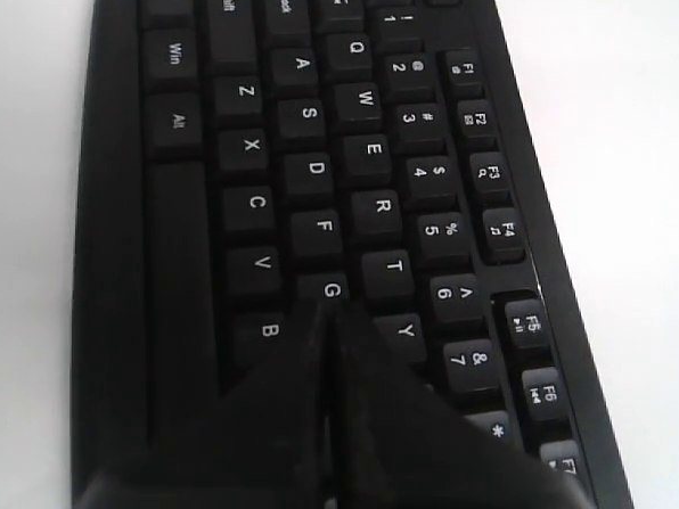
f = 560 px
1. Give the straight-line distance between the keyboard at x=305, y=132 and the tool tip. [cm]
Approximately 8.0 cm.
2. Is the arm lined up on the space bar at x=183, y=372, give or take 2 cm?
No.
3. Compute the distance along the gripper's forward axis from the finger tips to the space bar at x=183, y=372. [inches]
Approximately 0.9 in.
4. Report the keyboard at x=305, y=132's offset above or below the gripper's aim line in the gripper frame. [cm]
3.6 cm up.
